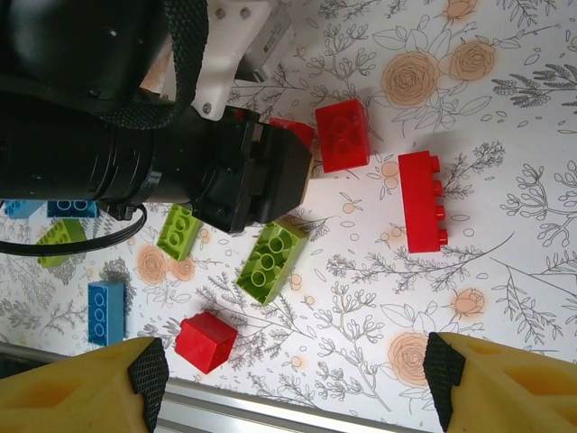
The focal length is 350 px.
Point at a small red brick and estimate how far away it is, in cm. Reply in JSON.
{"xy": [206, 342], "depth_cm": 29.5}
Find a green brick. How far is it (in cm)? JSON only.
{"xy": [270, 262], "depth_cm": 28.6}
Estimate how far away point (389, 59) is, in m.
0.257
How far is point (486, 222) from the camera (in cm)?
23.3
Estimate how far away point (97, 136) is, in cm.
14.2
